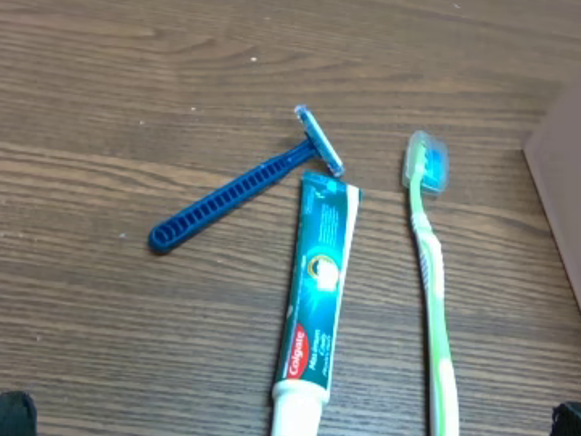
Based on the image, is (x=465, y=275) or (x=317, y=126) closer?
(x=465, y=275)

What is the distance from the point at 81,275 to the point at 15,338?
3.7 centimetres

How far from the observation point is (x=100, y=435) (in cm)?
19.0

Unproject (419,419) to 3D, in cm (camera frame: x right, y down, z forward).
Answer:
(5.3, 8.3, 21.2)

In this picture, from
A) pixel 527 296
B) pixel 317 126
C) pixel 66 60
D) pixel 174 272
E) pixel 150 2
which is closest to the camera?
pixel 174 272

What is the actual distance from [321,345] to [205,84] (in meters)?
0.19

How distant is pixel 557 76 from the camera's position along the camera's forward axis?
39.8cm

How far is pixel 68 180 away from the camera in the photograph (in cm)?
26.3

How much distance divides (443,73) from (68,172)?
0.851ft

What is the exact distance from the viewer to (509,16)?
1.463 feet

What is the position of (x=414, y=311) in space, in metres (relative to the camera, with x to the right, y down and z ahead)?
(0.058, 0.044, 0.245)

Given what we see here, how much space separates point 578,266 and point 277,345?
6.45 inches

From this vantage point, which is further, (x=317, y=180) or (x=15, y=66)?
(x=15, y=66)

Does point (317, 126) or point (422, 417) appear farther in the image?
point (317, 126)

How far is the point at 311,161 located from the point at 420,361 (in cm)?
12.6

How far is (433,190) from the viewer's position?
0.969ft

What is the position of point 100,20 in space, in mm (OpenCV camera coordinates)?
(-126, -131, 353)

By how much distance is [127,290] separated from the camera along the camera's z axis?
0.754 feet

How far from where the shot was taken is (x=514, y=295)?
0.851 ft

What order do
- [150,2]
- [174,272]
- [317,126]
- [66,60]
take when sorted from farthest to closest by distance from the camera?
[150,2], [66,60], [317,126], [174,272]

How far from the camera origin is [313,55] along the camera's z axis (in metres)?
0.36

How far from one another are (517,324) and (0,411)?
0.23 meters

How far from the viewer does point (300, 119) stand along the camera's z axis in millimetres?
319
